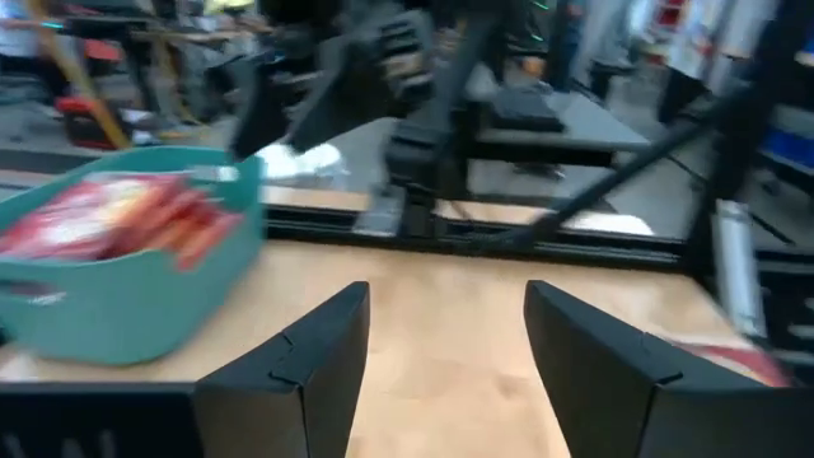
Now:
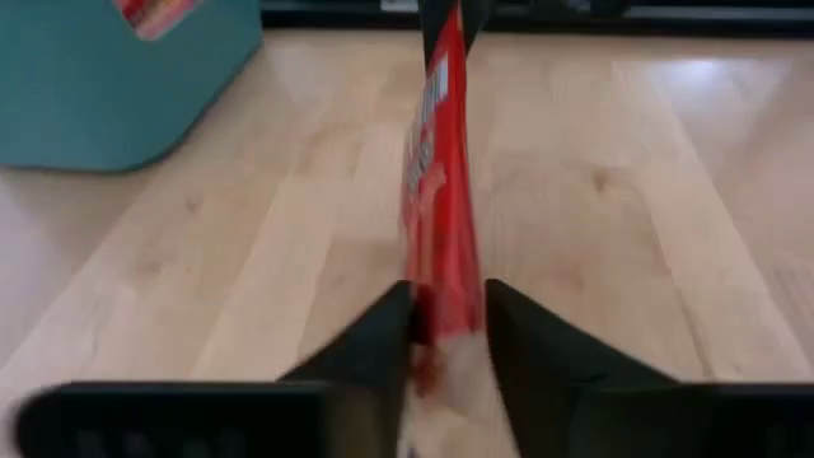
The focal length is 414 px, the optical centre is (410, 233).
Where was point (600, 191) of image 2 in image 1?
[509, 398]
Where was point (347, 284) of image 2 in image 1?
out of view
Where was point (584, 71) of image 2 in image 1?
[506, 292]
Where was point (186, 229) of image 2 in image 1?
hidden
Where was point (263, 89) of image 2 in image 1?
[259, 293]
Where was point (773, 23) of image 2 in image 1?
[642, 261]
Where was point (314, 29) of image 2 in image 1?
[305, 242]
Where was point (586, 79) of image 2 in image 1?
[508, 299]
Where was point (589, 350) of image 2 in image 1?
on the gripper
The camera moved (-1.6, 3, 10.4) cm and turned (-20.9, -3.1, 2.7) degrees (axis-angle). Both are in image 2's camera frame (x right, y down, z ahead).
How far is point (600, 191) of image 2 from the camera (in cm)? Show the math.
In image 1: (509, 398)
Lens distortion: small
Without the rotation = (509, 398) rotated by (20.9, 3.1, -2.7) degrees = (529, 235)
Parallax in x = 529 - 600 = -71 px
Pixels from centre = 529 - 410 = 119 px
Depth = (focal length * move right - pixels from centre * move ahead) / parallax = (414 * (-1.6) - 119 * 10.4) / (-71) = (-662.4 - 1237.6) / (-71) = -1900 / (-71) = 26.8 cm
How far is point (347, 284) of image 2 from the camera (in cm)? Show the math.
In image 1: out of view, so can't triangulate
Depth by eye ≈ 22.3 cm
